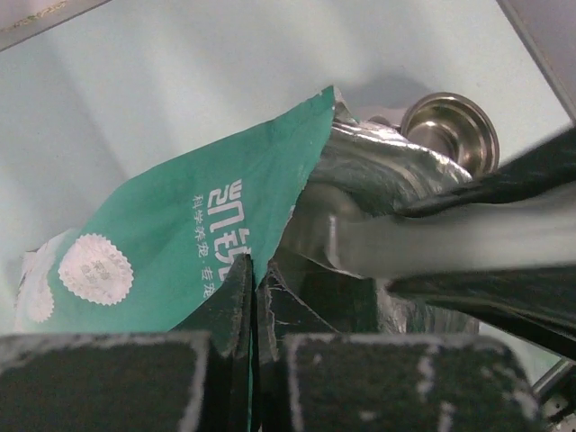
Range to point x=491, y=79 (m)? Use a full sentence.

Looking through the camera, point x=491, y=79 is about 0.570 m away.

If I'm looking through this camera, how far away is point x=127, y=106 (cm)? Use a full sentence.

Point x=127, y=106 is at a depth of 43.7 cm.

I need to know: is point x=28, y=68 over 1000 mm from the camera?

no

